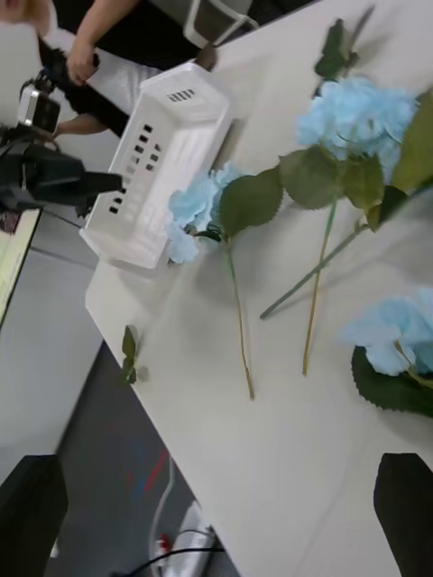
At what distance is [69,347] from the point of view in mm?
2614

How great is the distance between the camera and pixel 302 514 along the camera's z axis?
336 millimetres

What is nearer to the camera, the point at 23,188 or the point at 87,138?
the point at 23,188

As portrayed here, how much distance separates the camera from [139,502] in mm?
1806

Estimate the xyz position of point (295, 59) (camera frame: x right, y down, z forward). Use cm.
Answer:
(13.3, -36.9, 56.1)

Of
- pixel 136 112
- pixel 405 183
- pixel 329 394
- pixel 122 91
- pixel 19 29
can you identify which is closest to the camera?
pixel 405 183

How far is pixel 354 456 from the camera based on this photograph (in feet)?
1.032

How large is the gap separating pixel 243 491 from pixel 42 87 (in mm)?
539

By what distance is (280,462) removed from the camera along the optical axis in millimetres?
372

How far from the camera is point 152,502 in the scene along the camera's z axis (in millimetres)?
1727

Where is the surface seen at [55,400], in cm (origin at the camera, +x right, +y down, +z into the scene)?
(-119.4, 84.9, 269.1)

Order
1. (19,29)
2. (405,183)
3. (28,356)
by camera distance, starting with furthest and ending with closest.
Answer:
(28,356) > (19,29) > (405,183)

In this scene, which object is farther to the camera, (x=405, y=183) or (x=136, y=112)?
(x=136, y=112)

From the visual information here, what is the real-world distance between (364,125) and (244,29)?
4.468ft

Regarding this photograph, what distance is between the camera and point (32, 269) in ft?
7.439

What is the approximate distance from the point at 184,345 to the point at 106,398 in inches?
83.00

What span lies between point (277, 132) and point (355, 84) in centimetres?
21.4

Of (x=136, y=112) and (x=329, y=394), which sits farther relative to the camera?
(x=136, y=112)

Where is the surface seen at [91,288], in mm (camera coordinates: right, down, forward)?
(-345, -2, 1017)

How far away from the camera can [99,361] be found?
2718mm

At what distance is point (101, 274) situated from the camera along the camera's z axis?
99.0cm

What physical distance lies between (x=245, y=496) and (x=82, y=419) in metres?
2.597

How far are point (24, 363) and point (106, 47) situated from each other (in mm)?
2092
